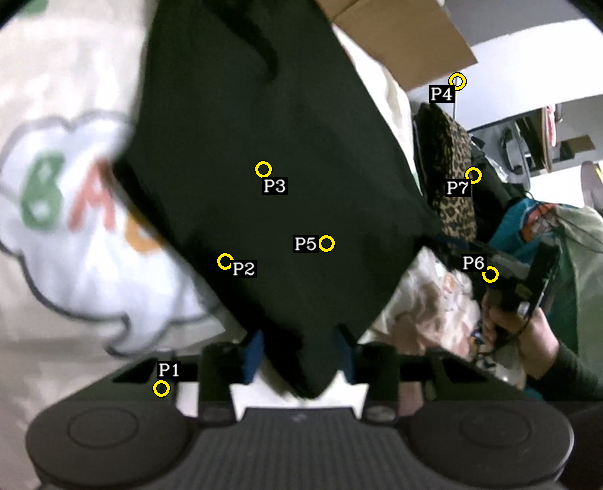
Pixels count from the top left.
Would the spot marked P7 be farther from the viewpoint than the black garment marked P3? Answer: yes
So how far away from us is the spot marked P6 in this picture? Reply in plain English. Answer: 26.0 centimetres, roughly.
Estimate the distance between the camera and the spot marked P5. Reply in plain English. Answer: 25.5 centimetres, roughly.
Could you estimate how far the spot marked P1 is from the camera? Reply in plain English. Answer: Its depth is about 7.1 centimetres.
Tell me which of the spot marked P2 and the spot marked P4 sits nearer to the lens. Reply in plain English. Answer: The spot marked P2 is closest.
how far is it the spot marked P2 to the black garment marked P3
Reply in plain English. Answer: 8.5 centimetres or so.
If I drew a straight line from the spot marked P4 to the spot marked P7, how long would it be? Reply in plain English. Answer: Roughly 27.4 centimetres.
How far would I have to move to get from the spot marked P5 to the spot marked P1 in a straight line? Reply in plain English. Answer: Approximately 20.3 centimetres.
